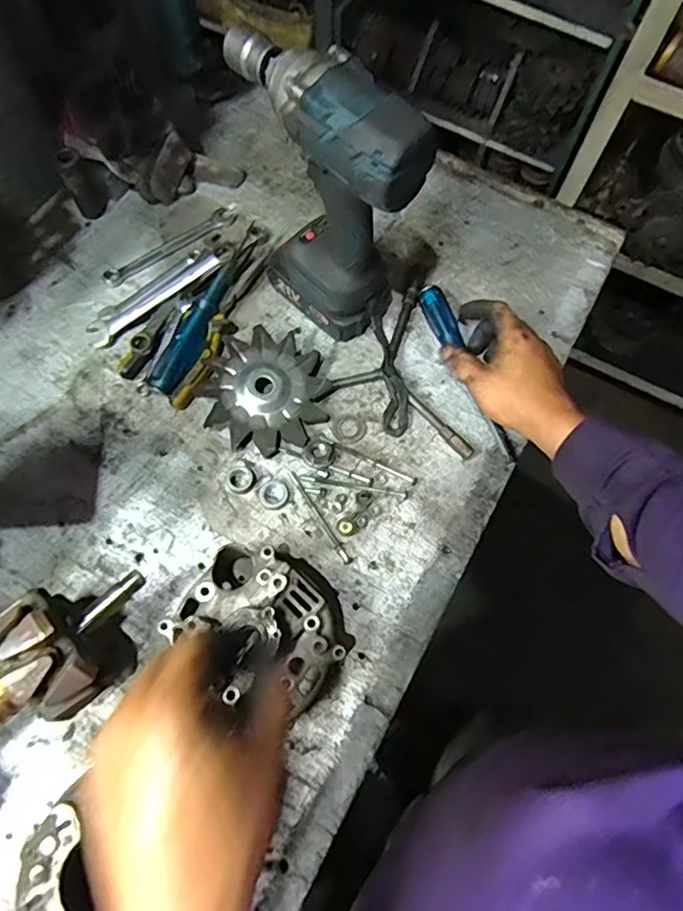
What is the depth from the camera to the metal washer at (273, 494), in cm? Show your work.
Opposite edges: (257, 494), (290, 494)
Physical size parallel to the image plane ≈ 3.0 cm
Size in pixels = 290 − 257 = 33 px
Focal length ≈ 560 px
Depth = focal length × physical size ÷ size in pixels = 560 × 3.0 ÷ 33 = 50.9 cm
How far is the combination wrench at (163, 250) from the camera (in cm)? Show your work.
Opposite edges: (106, 283), (236, 210)
Physical size parallel to the image plane ≈ 16.0 cm
Size in pixels = √((236 − 106)² + (283 − 210)²) = 149 px
Depth = focal length × physical size ÷ size in pixels = 560 × 16.0 ÷ 149 = 60.1 cm
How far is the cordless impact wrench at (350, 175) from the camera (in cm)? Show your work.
Opposite edges: (289, 50), (350, 341)
Physical size parallel to the image plane ≈ 25.6 cm
Size in pixels = √((350 − 289)² + (341 − 50)²) = 297 px
Depth = focal length × physical size ÷ size in pixels = 560 × 25.6 ÷ 297 = 48.3 cm
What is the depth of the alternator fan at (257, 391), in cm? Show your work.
Opposite edges: (262, 326), (262, 456)
Physical size parallel to the image plane ≈ 12.3 cm
Size in pixels = 456 − 326 = 130 px
Depth = focal length × physical size ÷ size in pixels = 560 × 12.3 ÷ 130 = 53.0 cm
